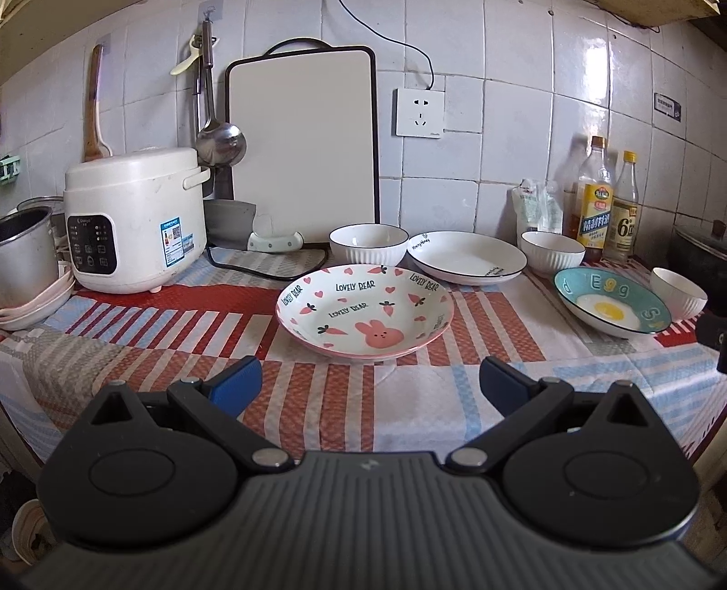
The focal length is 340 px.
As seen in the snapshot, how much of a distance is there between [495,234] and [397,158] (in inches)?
9.97

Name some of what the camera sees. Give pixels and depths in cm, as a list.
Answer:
- bunny plate [365, 311]: 40.9 cm

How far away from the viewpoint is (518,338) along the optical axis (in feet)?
1.201

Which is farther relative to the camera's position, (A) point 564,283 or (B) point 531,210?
(B) point 531,210

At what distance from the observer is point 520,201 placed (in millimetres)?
602

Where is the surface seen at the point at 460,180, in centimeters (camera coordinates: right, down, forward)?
(18.0, -19.2, 61.1)

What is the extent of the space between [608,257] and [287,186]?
2.267 feet

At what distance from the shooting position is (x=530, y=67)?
0.504 meters

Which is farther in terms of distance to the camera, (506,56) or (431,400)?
(506,56)

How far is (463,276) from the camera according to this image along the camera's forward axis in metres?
0.446

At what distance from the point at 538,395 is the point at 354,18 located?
648 mm

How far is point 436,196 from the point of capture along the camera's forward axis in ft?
2.053

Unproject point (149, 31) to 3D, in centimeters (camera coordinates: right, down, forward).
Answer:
(-46.3, -53.2, 45.8)

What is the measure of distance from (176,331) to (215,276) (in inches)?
6.15

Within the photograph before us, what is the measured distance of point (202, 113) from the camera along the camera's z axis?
1.770 ft

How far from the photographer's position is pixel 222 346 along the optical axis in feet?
1.146

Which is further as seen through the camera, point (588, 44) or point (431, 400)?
point (588, 44)

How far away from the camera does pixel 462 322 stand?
39.8 cm
